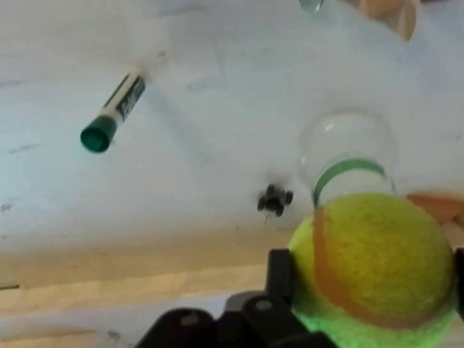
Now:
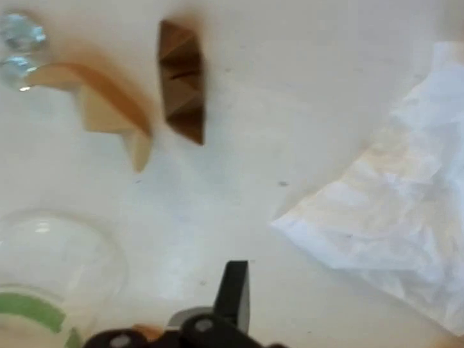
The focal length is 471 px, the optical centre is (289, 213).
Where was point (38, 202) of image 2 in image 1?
[327, 103]
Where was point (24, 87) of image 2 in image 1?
[317, 6]
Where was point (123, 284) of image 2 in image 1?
[395, 157]
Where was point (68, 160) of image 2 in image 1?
[345, 59]
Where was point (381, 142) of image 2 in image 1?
out of view
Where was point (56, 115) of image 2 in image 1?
[334, 23]
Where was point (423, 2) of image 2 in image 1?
out of view
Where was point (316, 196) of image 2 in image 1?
out of view
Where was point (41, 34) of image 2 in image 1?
out of view
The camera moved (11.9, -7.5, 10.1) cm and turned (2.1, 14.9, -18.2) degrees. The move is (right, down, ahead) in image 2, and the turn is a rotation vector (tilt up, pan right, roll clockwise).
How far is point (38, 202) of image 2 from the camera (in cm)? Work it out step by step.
In image 1: (327, 103)
Lens distortion: small
Without the rotation = (327, 103) rotated by (-2.1, -14.9, 18.2) degrees = (236, 118)
Disparity in x = 236 - 38 = 198 px
Pixels from centre = 236 - 289 = -53 px
Depth = (focal length * move right - pixels from centre * move ahead) / disparity = (471 * 11.9 - (-53) * 10.1) / 198 = (5604.9 - (-535.3)) / 198 = 6140.2 / 198 = 31.0 cm
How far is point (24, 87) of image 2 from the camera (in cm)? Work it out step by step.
In image 1: (317, 6)
Lens distortion: small
Without the rotation = (317, 6) rotated by (-2.1, -14.9, 18.2) degrees = (256, 25)
Disparity in x = 256 - 24 = 232 px
Pixels from centre = 256 - 289 = -33 px
Depth = (focal length * move right - pixels from centre * move ahead) / disparity = (471 * 11.9 - (-33) * 10.1) / 232 = (5604.9 - (-333.3)) / 232 = 5938.2 / 232 = 25.6 cm
